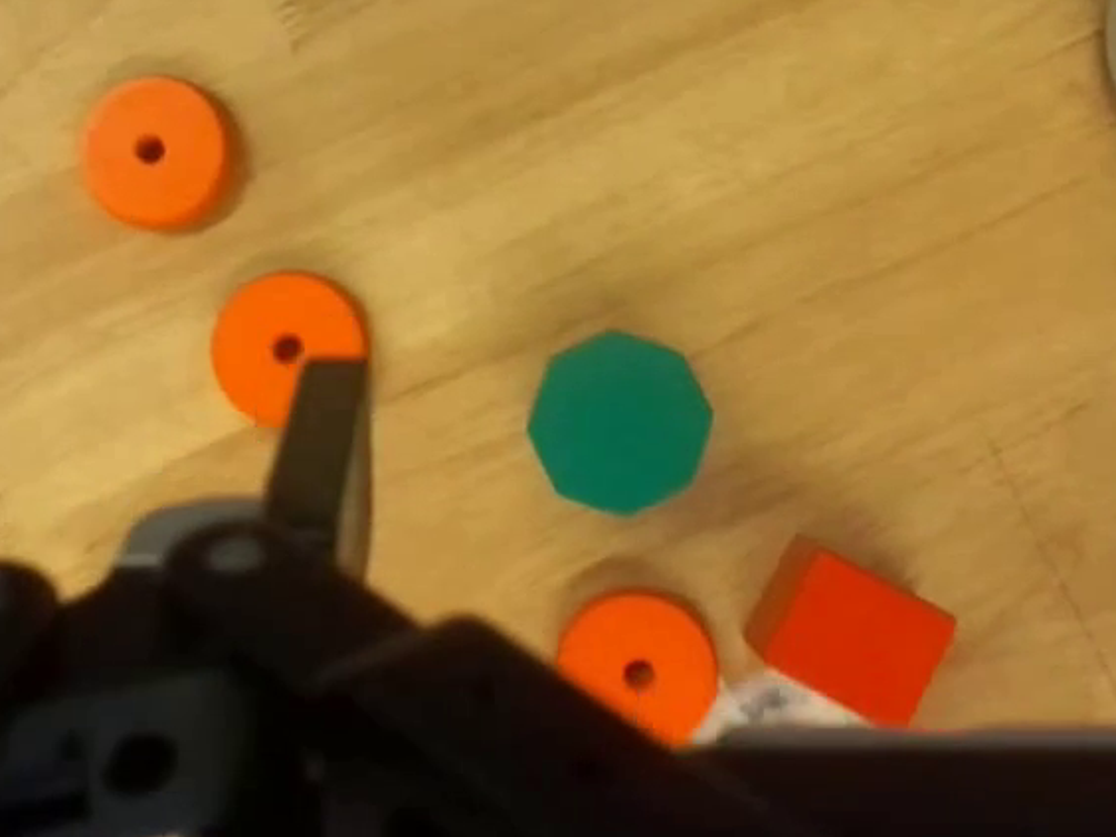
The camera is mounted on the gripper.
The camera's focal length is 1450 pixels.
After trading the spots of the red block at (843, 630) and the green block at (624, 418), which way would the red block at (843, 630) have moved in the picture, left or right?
left

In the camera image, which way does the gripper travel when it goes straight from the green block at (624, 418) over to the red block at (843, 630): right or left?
right

